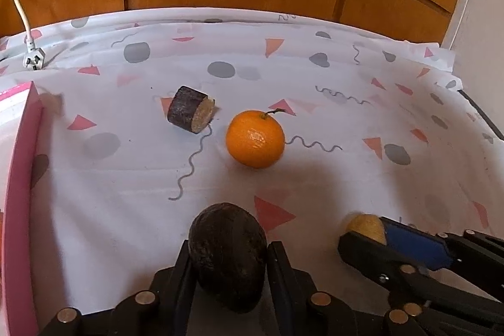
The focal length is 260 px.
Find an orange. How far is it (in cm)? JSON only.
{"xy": [255, 144], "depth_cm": 16.6}
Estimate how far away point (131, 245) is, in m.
0.130
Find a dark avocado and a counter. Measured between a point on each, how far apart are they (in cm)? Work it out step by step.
Dark avocado: at (227, 253), depth: about 9.5 cm
Counter: at (319, 188), depth: about 17.6 cm
Gap in the image plane: about 6.6 cm
Depth gap = 17.6 - 9.5 = 8.1 cm
Distance = sqrt(gap in the image plane^2 + depth gap^2) = sqrt(6.6^2 + 8.1^2) = 10.4 cm
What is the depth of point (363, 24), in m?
0.437
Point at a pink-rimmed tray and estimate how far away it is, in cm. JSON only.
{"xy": [20, 201], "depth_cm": 11.5}
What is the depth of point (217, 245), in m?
0.096
